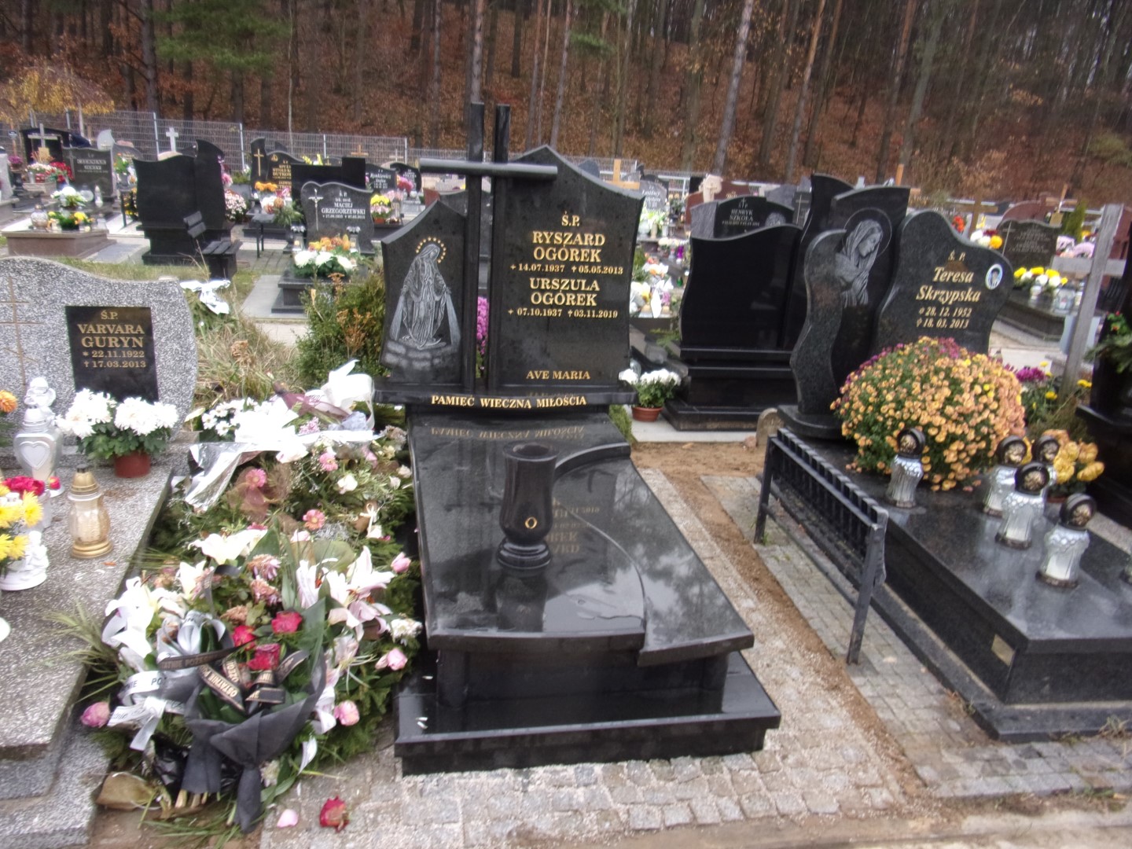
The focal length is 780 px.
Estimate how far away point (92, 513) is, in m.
2.23
